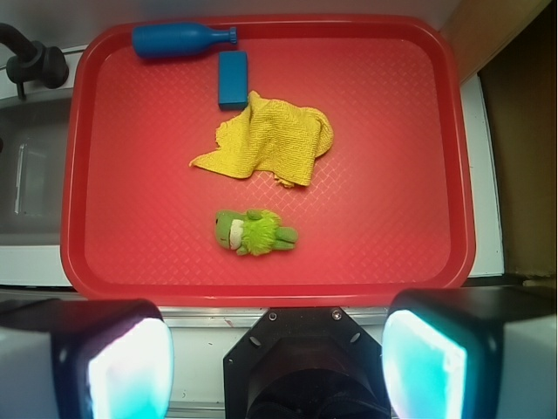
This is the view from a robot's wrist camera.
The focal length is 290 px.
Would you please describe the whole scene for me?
A red tray holds a blue bottle, a blue rectangular block, a crumpled yellow cloth and a small green plush toy. A sink with a dark faucet is on the left, and part of a wooden surface shows on the right. Parts of the gripper, with glowing bluish-white areas, are visible along the bottom edge.

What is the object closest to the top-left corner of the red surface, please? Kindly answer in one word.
Bottle

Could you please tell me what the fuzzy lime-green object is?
A small plush toy

Checking: how far is the yellow-green plush toy seen at column 254, row 232 from the red tray seen at column 392, row 157, in centimeters?
16.8 centimetres.

